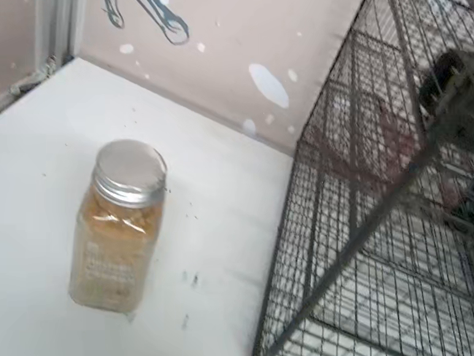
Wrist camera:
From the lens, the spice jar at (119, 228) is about 25 cm away.
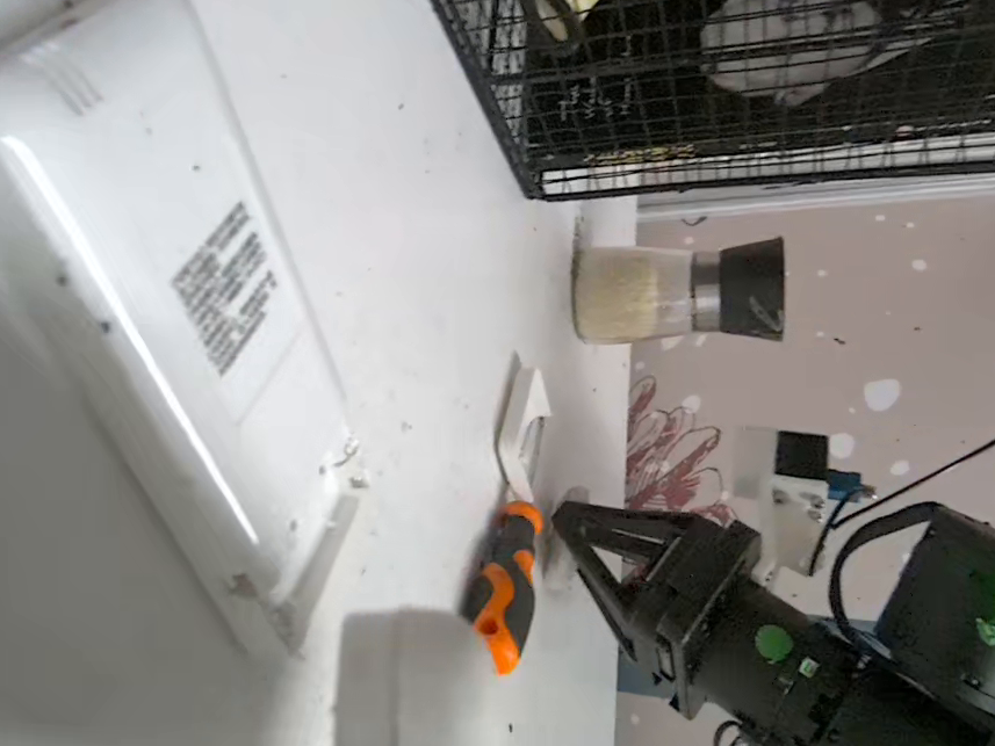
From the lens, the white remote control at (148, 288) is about 13 cm away.
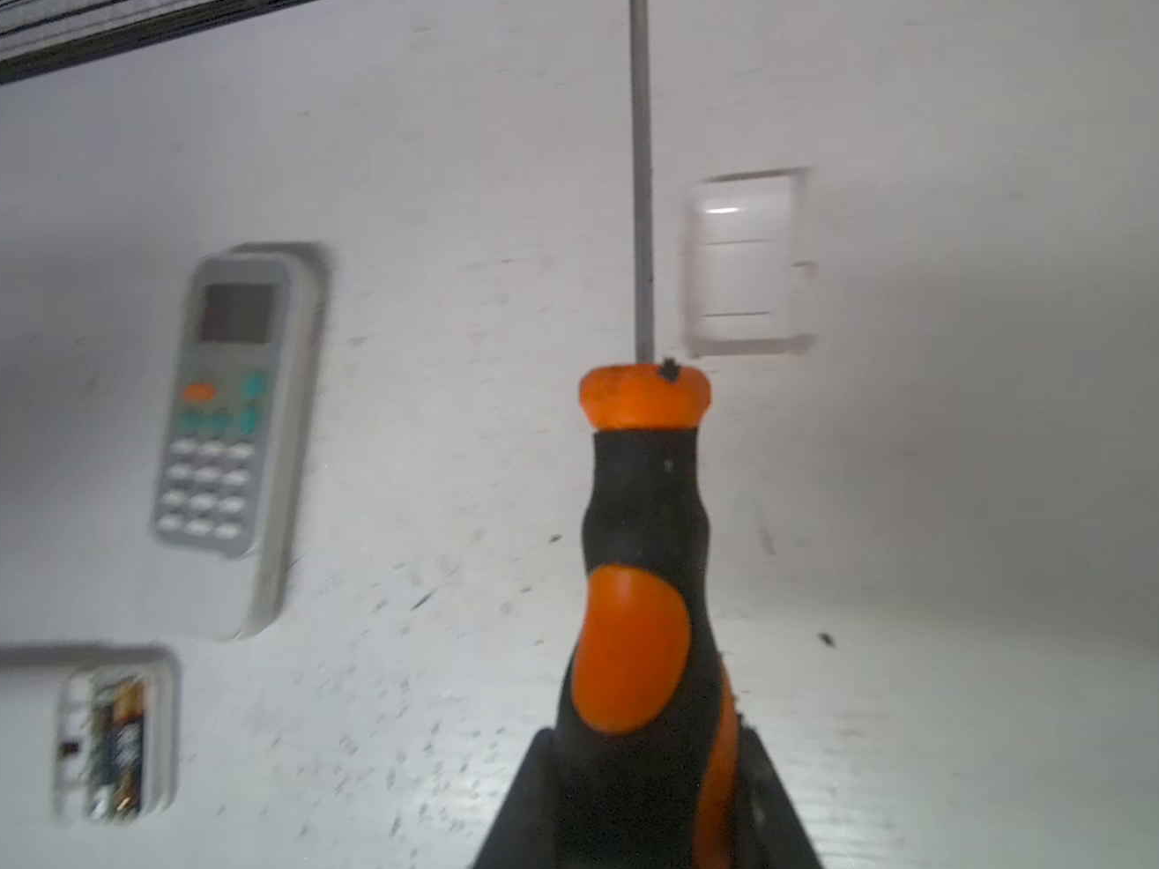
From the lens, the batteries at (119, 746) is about 22 cm away.
